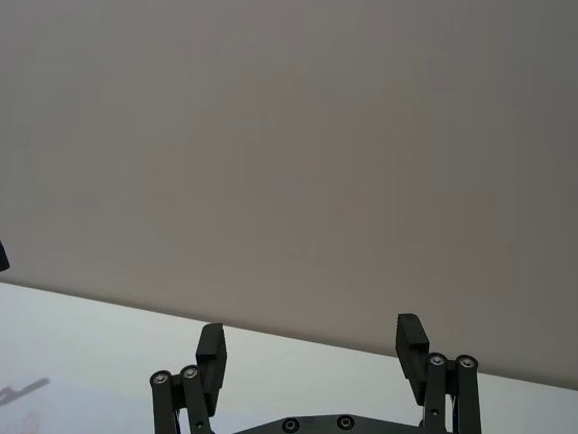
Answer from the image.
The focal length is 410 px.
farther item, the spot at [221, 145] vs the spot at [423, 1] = the spot at [221, 145]
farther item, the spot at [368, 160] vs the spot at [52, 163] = the spot at [52, 163]
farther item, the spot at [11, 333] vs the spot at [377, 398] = the spot at [11, 333]
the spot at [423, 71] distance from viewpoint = 34.0 centimeters
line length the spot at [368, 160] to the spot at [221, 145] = 14.5 centimeters
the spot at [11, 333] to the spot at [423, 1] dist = 49.9 centimeters
